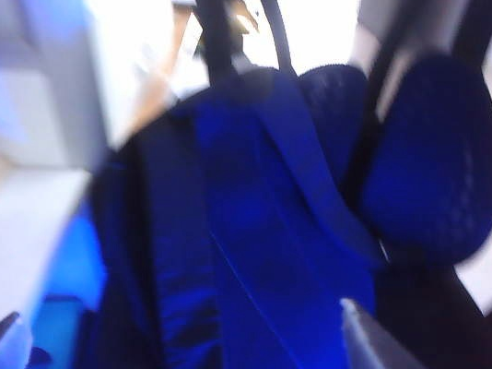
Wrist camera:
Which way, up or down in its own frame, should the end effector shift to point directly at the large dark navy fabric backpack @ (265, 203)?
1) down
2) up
1
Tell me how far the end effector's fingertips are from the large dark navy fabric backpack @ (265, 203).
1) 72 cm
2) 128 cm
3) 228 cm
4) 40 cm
4
